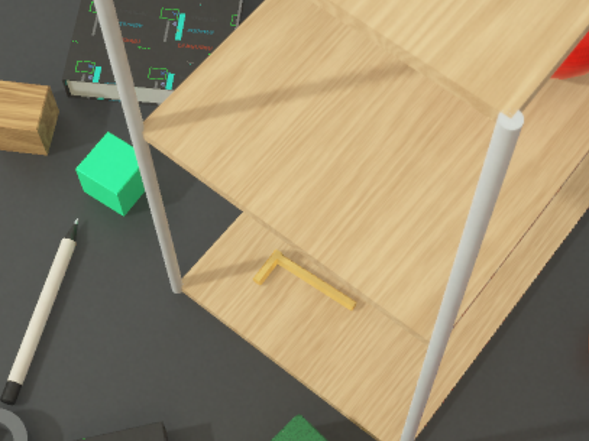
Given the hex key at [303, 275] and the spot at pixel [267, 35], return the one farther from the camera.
The hex key at [303, 275].

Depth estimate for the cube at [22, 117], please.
~86.6 centimetres.

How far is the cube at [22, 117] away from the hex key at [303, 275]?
~24.3 centimetres.

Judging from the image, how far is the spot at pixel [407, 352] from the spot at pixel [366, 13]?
~46.6 centimetres.

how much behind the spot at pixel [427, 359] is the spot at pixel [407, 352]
~23.0 centimetres.

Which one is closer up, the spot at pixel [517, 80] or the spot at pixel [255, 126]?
The spot at pixel [517, 80].

